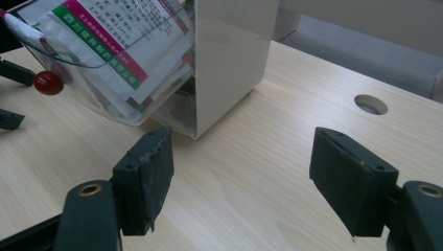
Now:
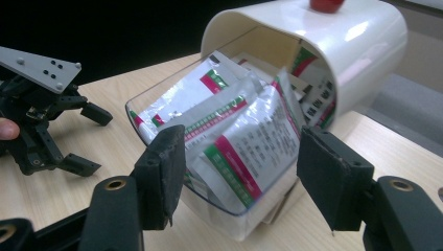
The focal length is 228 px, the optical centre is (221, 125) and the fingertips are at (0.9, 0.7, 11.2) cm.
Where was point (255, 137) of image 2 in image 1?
[112, 3]
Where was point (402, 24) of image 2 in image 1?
out of view
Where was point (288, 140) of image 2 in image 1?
[158, 16]
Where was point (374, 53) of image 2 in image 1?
out of view
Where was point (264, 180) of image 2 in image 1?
[139, 54]
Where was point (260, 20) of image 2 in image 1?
out of view
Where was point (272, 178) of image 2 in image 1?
[149, 54]
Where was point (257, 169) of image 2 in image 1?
[125, 40]
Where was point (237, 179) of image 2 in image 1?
[103, 46]
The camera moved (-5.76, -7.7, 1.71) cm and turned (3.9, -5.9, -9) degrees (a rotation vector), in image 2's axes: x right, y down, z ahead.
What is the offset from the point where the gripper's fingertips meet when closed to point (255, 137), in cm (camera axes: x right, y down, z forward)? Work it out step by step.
In image 1: (112, 3)
Lens distortion: small
With the camera's turn undone = (112, 3) rotated by (-3.9, 5.9, 9) degrees = (160, 14)
Parallax in y = 14 − 137 = -123 px
Pixels from centre = 14 − 125 = -111 px
Depth = (focal length × move down − pixels from centre × move ahead) / parallax = (228 × (-7.7) − (-111) × 1.71) / (-123) = (-1755.6 − (-189.81)) / (-123) = -1565.79 / (-123) = 12.7 cm
Right of the camera = (x − centre x) × depth / focal length = (255 − 221) × 12.7 / 228 = 1.9 cm
Down from the camera = (y − centre y) × depth / focal length = (137 − 125) × 12.7 / 228 = 0.7 cm
From the fingertips = (right, down, depth) − fingertips = (1.9, 0.7, 12.7) − (0.9, 0.7, 11.2) = (1.0, 0.0, 1.5) cm
Would the fingertips close on that exact spot? maybe
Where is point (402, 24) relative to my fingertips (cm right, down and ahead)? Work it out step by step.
In image 1: out of view, so can't triangulate
Depth by eye ≈ 20.4 cm
Right of the camera ≈ 16.4 cm
Down from the camera ≈ -9.1 cm
From the fingertips = (right, down, depth) − fingertips = (16.4, -9.1, 20.4) − (0.9, 0.7, 11.2) = (15.5, -9.8, 9.2) cm
Would the fingertips close on that exact spot? no
